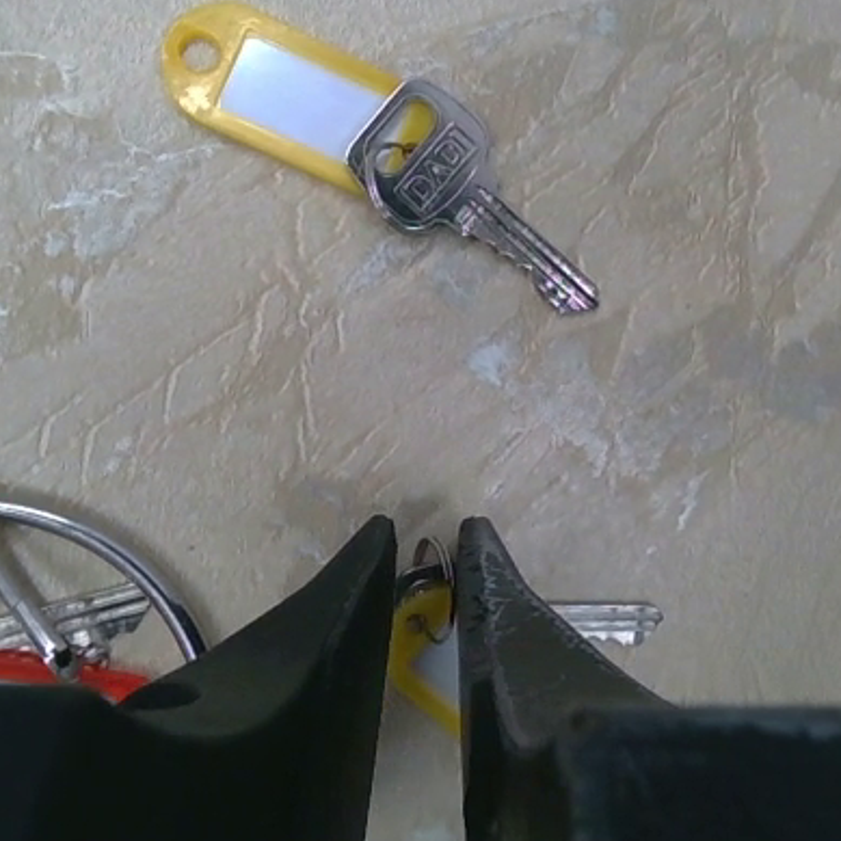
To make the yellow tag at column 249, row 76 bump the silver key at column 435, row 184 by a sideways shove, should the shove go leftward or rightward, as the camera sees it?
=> rightward
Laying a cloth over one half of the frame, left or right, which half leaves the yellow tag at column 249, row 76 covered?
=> left
